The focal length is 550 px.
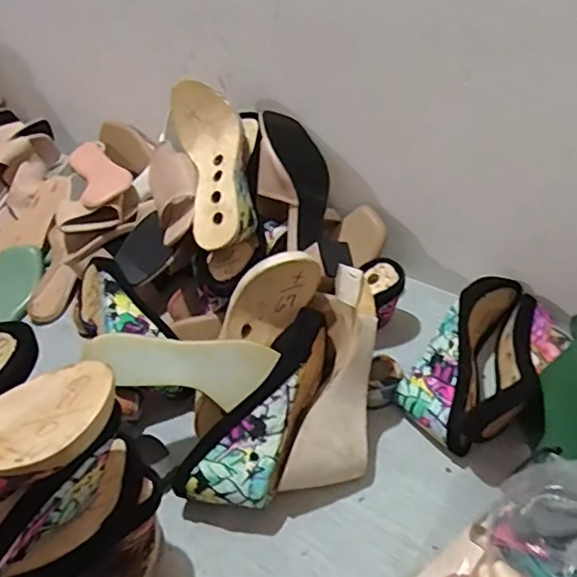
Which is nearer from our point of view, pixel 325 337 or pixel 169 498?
pixel 169 498

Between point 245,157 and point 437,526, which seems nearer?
point 437,526

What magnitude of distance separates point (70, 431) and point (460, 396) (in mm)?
384

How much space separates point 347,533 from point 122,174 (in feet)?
2.106

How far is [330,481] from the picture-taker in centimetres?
55.8

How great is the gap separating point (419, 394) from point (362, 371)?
77mm

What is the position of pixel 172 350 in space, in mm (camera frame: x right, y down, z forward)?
(-115, 62, 544)

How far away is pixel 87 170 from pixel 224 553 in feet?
2.095

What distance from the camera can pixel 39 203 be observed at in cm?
88.0

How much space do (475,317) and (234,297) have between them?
0.287 meters

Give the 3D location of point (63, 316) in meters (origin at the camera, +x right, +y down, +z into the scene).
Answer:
(-0.322, 0.040, 0.787)

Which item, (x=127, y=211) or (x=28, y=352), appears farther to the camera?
(x=127, y=211)

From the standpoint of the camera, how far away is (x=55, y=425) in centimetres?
39.9

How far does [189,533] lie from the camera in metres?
0.560

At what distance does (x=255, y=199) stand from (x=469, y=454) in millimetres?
390

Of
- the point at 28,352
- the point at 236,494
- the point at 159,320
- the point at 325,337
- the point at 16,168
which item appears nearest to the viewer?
the point at 28,352

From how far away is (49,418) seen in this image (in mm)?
403

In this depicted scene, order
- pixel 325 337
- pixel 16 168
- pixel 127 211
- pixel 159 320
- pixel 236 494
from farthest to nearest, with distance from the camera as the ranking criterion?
pixel 16 168 → pixel 127 211 → pixel 159 320 → pixel 325 337 → pixel 236 494

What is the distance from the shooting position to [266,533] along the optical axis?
0.546 metres

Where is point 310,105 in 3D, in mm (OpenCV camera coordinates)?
(29, -245, 739)

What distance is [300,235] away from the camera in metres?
0.698

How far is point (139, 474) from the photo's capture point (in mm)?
477

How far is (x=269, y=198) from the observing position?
69.5 centimetres
